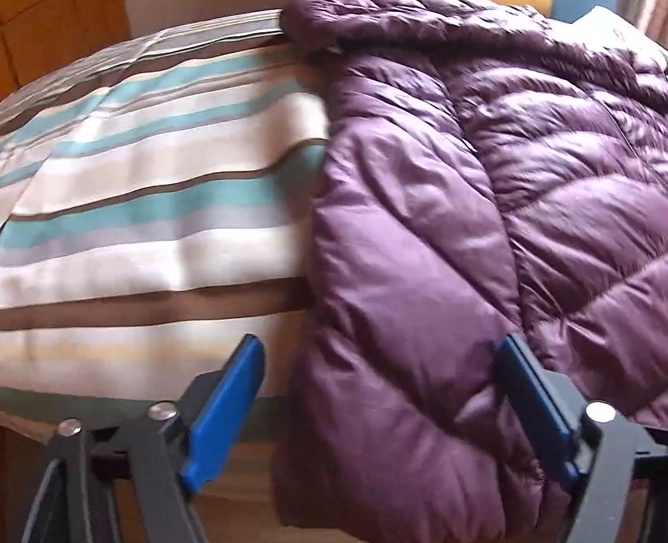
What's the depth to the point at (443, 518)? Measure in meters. approximately 0.098 m
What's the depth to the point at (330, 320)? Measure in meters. approximately 0.131 m
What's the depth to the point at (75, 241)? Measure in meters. approximately 0.207 m
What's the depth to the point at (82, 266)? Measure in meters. approximately 0.195 m
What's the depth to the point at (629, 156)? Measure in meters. approximately 0.187 m
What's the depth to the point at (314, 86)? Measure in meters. approximately 0.270 m
